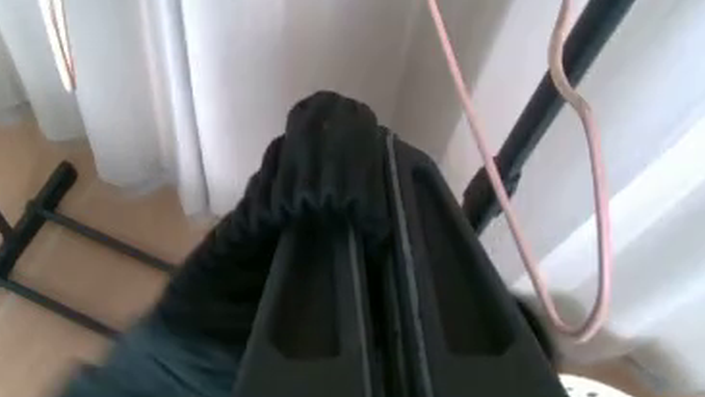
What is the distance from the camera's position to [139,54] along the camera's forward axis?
1012mm

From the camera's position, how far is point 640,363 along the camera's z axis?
4.191 ft

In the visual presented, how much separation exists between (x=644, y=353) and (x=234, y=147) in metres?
0.871

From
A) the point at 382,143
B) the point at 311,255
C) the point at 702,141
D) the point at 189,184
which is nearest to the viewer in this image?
the point at 311,255

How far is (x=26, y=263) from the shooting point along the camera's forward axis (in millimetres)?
1249

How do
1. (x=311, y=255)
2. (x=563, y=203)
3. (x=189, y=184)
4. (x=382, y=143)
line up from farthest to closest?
(x=189, y=184)
(x=563, y=203)
(x=382, y=143)
(x=311, y=255)

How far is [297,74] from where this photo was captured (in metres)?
0.881

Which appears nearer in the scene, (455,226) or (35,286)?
(455,226)

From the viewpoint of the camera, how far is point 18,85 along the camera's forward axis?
52.44 inches

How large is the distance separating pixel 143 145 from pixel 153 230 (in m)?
0.198

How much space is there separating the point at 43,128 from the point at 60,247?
265 mm

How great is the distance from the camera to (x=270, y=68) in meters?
0.916

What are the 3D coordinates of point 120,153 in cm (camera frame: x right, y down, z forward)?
(-46.6, -9.1, 123.6)

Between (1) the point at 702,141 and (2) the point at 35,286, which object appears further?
(2) the point at 35,286

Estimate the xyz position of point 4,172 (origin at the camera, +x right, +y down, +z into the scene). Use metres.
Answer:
(-0.769, -0.058, 1.344)

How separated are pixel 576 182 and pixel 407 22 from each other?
31.7 cm

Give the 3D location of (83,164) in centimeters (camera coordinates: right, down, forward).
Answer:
(-60.5, -7.6, 138.0)

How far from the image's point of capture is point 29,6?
98.4 cm

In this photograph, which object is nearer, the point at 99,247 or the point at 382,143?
the point at 382,143

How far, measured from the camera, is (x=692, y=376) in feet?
3.993

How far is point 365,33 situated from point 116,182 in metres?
0.775

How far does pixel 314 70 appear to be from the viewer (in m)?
0.817

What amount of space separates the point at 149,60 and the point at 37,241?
0.518 m
